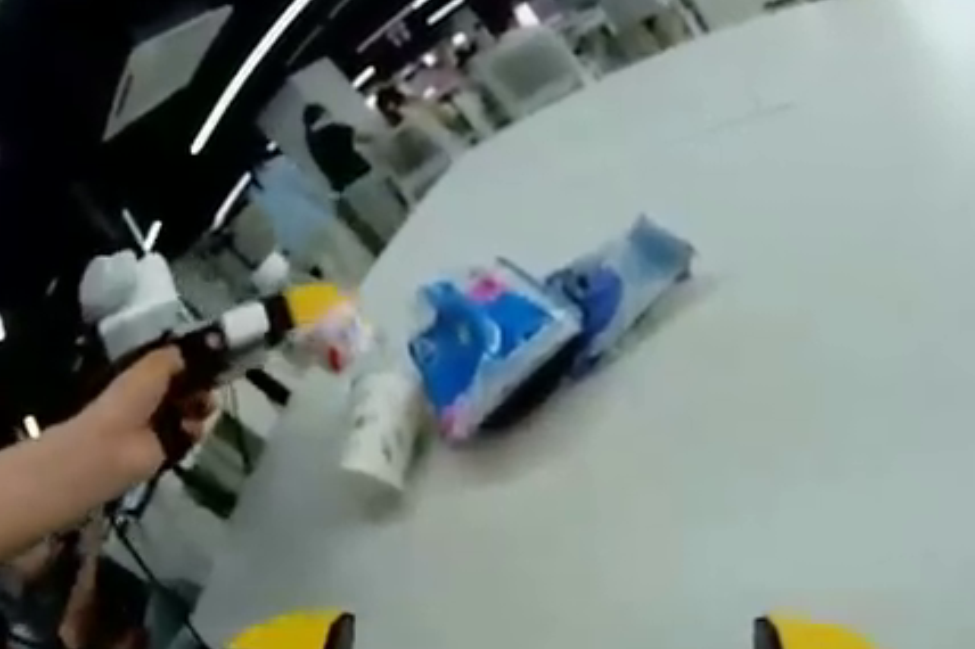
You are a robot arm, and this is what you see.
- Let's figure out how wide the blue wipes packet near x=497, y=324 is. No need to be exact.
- Approximately 4 in
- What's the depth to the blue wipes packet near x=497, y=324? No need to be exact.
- Approximately 12 in
